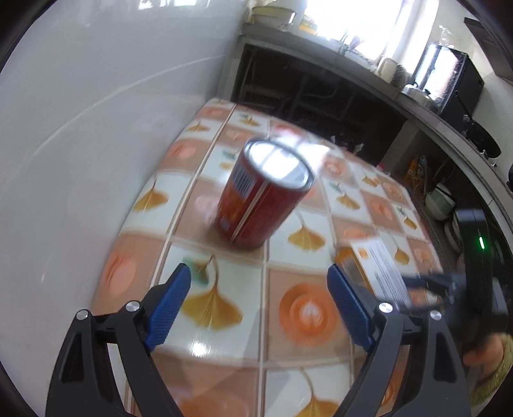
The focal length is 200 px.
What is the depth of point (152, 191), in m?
0.223
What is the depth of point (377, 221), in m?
0.329
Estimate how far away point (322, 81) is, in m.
1.082
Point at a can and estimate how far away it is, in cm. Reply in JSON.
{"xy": [269, 180], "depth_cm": 14.2}
